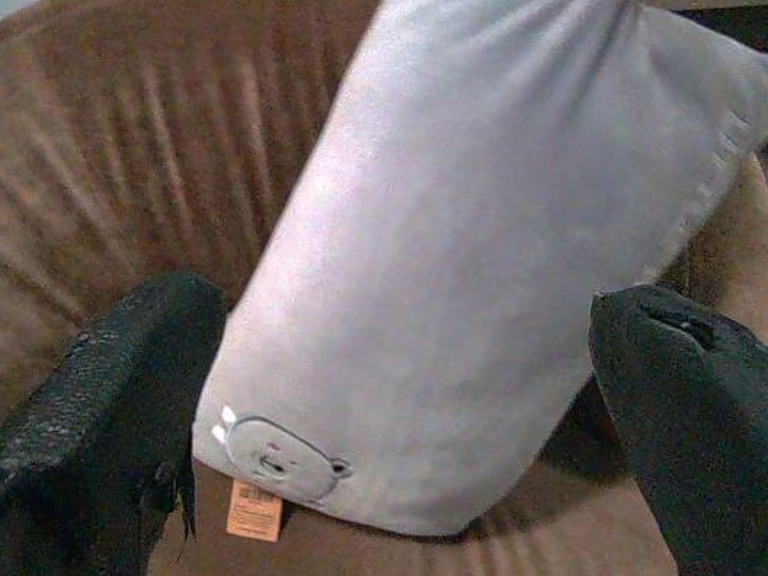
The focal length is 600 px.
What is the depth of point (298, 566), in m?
0.443
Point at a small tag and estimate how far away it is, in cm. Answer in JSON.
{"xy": [253, 509], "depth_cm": 47.9}
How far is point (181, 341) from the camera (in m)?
0.082
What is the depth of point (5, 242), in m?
0.564
